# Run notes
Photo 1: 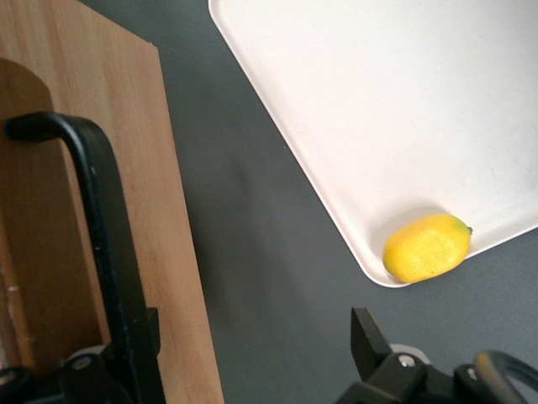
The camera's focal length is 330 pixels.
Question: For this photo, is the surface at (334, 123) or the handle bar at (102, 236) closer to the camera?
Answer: The handle bar at (102, 236).

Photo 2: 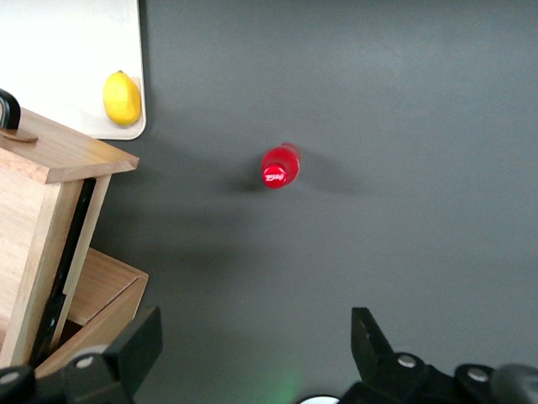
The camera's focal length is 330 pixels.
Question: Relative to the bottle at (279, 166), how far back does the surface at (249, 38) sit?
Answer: ~13.4 centimetres.

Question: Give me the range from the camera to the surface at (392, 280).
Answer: ~58.6 centimetres.

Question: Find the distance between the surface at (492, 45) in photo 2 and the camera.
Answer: ~47.8 centimetres.

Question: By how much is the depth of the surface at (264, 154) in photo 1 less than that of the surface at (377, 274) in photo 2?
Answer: 21.9 centimetres.

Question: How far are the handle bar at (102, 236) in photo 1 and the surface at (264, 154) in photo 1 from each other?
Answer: ~27.7 centimetres.

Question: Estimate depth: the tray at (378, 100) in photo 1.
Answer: ~32.3 centimetres.

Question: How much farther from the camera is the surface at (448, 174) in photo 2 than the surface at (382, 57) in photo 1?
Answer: 21.4 centimetres.

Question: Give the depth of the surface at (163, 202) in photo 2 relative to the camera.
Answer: ~58.4 centimetres.

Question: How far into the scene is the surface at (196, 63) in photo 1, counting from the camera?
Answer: ~37.4 centimetres.

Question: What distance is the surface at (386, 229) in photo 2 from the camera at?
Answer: ~56.3 centimetres.

